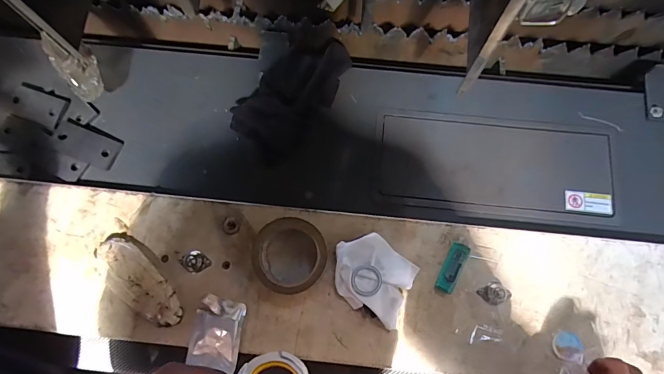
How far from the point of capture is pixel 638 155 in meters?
0.64

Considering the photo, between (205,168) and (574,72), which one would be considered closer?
(205,168)

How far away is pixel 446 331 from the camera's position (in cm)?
54.8

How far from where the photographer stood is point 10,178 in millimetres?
631

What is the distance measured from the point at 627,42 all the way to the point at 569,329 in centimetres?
58.1

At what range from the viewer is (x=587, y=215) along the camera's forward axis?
0.61 metres

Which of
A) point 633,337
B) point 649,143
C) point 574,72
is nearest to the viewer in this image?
point 633,337

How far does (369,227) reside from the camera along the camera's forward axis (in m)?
0.58

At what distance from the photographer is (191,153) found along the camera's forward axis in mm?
632

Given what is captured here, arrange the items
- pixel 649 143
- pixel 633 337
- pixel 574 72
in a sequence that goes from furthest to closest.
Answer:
1. pixel 574 72
2. pixel 649 143
3. pixel 633 337

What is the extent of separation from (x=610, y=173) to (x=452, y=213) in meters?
0.26

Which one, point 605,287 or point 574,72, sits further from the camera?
point 574,72

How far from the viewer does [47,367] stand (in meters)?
0.54

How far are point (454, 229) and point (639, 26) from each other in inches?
21.24

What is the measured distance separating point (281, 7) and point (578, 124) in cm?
57.5

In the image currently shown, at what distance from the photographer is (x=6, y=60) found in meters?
0.65

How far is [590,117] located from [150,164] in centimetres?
72.3

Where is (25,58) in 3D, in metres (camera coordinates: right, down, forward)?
(-0.524, -0.219, 0.676)

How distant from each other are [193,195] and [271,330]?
9.47 inches

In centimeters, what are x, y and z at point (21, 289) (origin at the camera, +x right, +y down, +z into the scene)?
(-44.8, 14.8, 57.0)

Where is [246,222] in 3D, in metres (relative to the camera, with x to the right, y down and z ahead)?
(-0.126, 0.052, 0.583)

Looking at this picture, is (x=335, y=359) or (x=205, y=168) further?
(x=205, y=168)

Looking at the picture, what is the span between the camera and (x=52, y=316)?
21.89 inches
